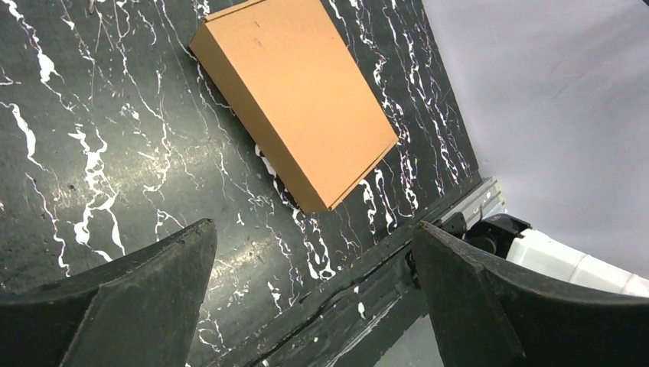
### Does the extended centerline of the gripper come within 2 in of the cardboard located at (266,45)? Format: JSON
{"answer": false}

